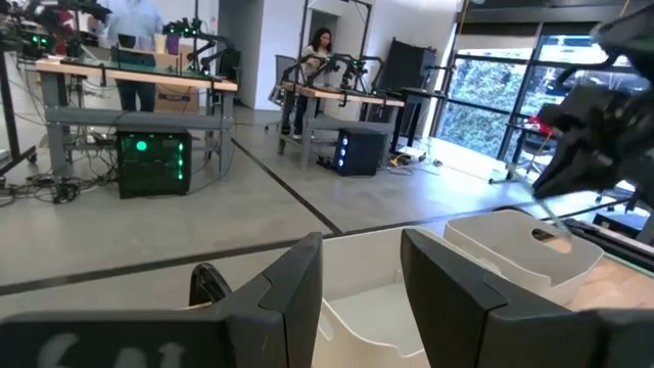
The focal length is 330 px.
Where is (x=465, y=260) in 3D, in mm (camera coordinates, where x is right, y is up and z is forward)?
(33, -18, 80)

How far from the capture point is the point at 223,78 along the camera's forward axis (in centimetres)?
252.9

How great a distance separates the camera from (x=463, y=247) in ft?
1.411

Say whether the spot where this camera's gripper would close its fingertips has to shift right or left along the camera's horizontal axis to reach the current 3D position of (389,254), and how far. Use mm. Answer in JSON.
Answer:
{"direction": "right", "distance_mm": 62}

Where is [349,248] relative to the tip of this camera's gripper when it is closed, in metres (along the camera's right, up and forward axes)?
(0.011, -0.048, 0.256)

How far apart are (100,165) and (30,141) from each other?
28.39 inches

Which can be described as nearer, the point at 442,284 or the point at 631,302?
the point at 442,284

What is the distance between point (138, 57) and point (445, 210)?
2627mm

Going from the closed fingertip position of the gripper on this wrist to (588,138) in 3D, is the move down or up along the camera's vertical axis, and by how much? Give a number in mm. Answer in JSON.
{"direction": "up", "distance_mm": 75}

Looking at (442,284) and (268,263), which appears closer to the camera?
(442,284)

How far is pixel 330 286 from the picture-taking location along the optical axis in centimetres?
36.9

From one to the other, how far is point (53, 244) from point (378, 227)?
1.914m

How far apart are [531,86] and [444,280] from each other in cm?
476.2

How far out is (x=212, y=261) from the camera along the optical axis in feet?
5.775

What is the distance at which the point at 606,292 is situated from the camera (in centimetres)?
50.1

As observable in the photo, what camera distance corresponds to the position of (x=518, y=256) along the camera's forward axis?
0.549 metres

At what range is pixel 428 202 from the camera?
2.942 m

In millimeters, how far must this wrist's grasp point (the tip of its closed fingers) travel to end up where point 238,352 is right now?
74

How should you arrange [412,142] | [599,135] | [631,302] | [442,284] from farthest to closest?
[412,142] > [631,302] > [599,135] > [442,284]

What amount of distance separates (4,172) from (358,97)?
272.3cm

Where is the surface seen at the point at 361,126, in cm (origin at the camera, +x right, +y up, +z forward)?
(30.4, 60.6, 328.0)

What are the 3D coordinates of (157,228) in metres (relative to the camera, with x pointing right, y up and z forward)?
(-1.044, -0.247, 1.996)

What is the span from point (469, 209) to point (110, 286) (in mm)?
2645

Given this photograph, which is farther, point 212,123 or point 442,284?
point 212,123

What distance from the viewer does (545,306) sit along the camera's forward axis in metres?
0.058

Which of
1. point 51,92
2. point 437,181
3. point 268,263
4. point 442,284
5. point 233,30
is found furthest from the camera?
point 233,30

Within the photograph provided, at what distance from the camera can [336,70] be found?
3.112m
